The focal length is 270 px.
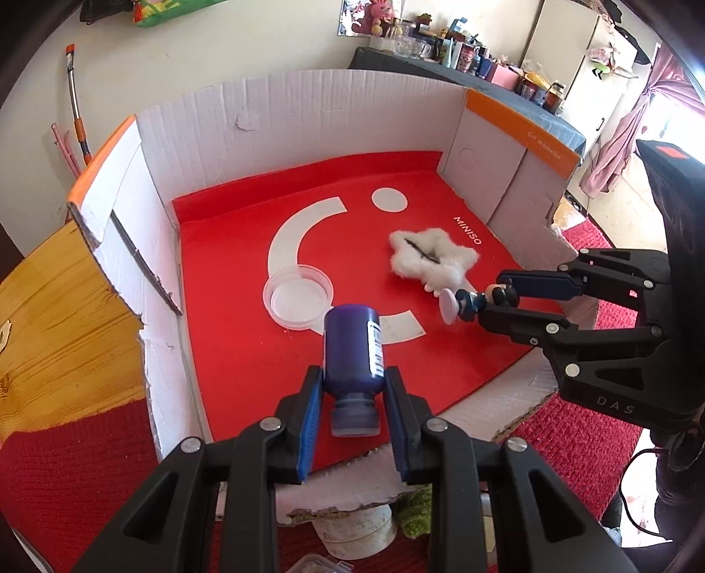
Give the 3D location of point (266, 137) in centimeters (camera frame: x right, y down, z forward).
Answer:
(-6.4, -12.4, 16.3)

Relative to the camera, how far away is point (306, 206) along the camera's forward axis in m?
0.21

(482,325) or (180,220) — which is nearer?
(482,325)

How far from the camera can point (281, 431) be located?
7.4cm

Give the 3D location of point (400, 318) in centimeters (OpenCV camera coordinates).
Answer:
(3.0, 0.8, 16.5)

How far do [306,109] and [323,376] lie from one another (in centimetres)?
18.2

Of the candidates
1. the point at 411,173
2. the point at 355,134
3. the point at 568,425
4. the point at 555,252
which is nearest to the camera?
the point at 568,425

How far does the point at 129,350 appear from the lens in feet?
0.45

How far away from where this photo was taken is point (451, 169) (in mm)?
244

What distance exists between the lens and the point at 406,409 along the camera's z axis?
3.45 inches

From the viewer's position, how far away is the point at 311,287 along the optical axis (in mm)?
167

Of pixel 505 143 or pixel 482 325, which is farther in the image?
pixel 505 143

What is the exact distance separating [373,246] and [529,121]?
0.17 m

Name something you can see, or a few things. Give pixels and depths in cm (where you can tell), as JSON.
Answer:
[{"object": "red MINISO sheet", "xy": [247, 362], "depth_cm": 13.9}, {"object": "dark blue bottle", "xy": [353, 348], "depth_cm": 11.0}, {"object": "clear round plastic lid", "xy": [298, 300]}, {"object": "figurine", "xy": [467, 304], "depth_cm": 14.0}, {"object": "cluttered shelf", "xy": [476, 62]}, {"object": "white cardboard box", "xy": [273, 115], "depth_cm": 15.2}]

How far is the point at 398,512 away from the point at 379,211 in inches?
8.29

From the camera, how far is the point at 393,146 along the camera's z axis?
0.21 metres

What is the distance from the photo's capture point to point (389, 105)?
0.18 m

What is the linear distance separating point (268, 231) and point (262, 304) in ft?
0.21
